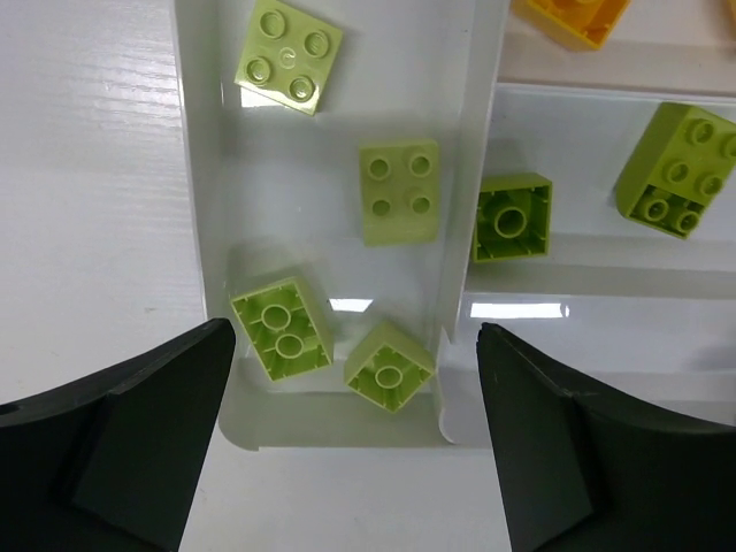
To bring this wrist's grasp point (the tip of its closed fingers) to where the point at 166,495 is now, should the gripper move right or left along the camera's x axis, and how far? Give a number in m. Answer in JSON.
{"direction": "left", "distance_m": 0.039}

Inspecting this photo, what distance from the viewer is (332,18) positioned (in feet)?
0.563

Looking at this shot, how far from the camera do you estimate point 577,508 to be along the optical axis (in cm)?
7.8

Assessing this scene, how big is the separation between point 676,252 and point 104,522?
24.6 centimetres

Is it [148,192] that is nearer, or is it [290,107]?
[290,107]

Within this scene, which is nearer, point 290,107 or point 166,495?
point 166,495

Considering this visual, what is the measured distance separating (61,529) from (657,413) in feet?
0.327

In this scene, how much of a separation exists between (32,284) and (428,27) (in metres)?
0.216

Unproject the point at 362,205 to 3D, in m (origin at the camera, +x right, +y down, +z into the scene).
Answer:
(-0.002, -0.030, 0.182)

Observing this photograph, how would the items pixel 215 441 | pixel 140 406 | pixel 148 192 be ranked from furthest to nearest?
pixel 215 441 → pixel 148 192 → pixel 140 406

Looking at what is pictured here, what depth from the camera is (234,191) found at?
19.7 cm

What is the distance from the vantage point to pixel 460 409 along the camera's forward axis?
240 mm

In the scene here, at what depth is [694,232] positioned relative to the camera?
213mm

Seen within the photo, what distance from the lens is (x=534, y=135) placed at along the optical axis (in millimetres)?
191

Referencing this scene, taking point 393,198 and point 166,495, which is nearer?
point 166,495

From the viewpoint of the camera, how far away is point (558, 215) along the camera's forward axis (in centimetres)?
20.7

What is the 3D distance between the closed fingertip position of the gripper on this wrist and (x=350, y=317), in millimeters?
79

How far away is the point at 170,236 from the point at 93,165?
0.043 meters

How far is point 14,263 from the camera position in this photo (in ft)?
0.697

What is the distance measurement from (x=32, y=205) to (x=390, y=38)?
0.172 metres

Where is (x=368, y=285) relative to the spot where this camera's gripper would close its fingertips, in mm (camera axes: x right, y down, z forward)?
(6, -14, 71)

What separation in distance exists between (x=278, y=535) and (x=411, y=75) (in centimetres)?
29.0

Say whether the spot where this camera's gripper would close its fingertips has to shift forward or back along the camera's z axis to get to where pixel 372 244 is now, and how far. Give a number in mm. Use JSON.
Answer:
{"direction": "forward", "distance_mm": 42}

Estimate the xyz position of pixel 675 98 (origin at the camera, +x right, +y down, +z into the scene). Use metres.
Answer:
(0.128, -0.076, 0.186)

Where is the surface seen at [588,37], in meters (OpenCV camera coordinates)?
(0.078, -0.086, 0.158)

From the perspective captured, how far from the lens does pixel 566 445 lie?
8.2 cm

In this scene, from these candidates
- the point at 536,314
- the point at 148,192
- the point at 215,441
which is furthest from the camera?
the point at 215,441
